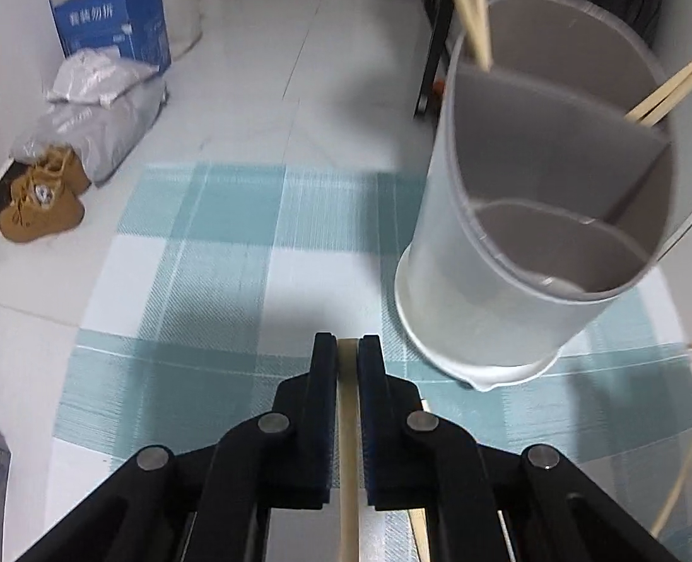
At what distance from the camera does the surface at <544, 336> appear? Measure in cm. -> 14.9
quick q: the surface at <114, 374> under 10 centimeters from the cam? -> no
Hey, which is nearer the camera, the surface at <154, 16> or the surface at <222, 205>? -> surface at <222, 205>
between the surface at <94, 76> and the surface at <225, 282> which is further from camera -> surface at <94, 76>
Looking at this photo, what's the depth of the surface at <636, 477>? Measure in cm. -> 17.3
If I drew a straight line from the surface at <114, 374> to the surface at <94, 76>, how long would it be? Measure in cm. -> 101.8
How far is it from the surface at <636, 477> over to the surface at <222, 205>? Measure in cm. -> 34.0
